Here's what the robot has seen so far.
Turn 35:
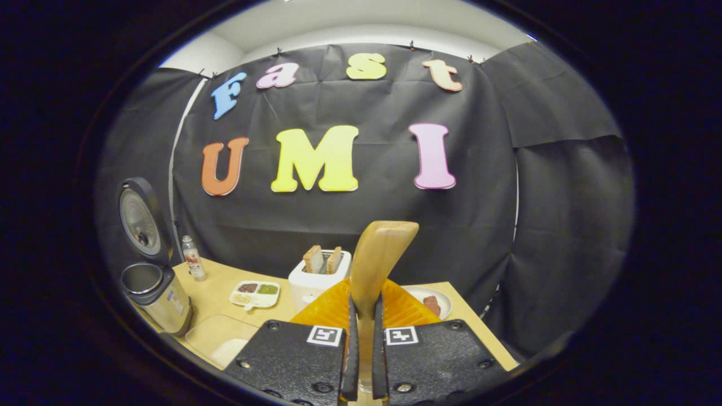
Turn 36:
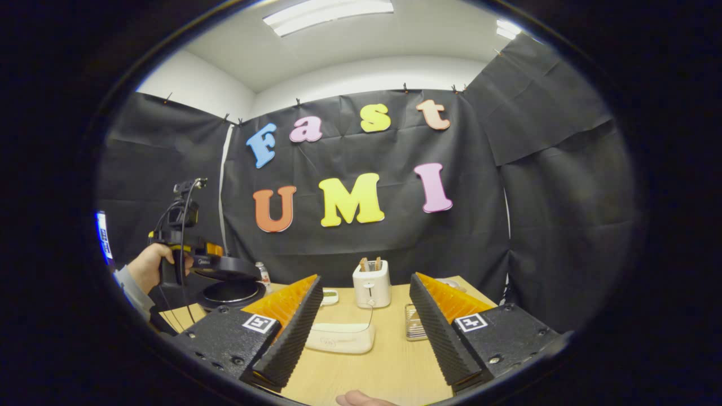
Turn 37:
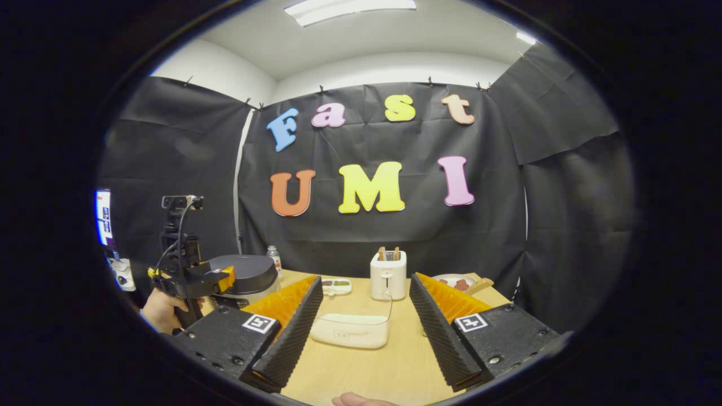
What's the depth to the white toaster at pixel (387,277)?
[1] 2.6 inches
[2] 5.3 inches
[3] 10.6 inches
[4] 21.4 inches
4
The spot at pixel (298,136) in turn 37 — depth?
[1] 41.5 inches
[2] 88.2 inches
1
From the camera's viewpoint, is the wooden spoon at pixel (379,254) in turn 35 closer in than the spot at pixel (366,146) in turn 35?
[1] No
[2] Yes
2
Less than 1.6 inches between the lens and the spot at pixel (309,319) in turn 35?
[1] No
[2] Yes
1
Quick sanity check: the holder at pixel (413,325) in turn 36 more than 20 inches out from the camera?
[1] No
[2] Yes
1
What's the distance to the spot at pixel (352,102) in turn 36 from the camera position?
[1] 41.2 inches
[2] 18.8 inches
1
